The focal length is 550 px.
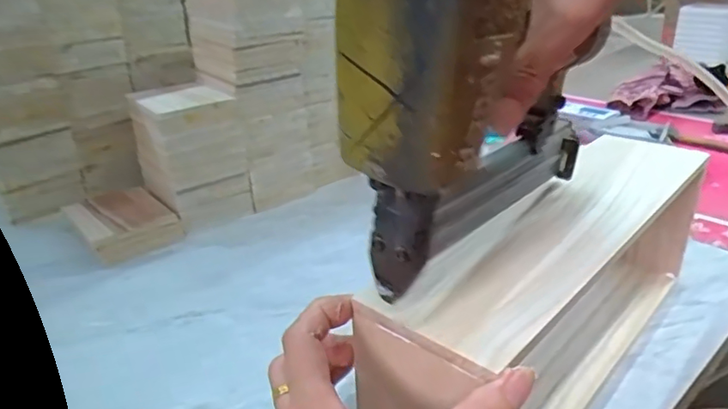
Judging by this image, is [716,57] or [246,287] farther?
[716,57]

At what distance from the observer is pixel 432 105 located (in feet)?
0.65

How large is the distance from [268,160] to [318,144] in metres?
0.08

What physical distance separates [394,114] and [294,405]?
142 mm

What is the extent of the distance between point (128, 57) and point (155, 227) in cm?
24.3

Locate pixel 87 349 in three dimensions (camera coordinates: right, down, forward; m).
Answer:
(-0.228, 0.119, 0.455)

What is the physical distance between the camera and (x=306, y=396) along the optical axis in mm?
250

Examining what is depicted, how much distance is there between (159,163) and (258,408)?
32.5cm

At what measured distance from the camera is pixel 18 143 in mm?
622

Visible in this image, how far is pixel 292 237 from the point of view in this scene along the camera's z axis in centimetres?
60.7

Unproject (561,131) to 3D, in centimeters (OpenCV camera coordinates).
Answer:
(13.8, -5.1, 38.4)

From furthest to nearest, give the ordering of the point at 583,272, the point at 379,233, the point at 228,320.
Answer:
the point at 228,320 > the point at 583,272 > the point at 379,233

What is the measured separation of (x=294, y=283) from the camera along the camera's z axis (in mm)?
530

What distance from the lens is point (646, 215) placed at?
363 mm

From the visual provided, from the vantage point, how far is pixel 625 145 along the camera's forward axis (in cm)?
48.6

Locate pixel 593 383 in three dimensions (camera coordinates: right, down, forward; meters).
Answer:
(0.162, 0.126, 0.390)

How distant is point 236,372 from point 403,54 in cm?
30.8

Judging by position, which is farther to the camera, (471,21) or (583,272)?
(583,272)

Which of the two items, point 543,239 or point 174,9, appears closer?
point 543,239

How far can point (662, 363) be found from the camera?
0.41 m

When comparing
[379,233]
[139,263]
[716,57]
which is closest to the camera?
[379,233]

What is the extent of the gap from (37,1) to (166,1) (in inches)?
6.16

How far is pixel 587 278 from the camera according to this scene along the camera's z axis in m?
0.30
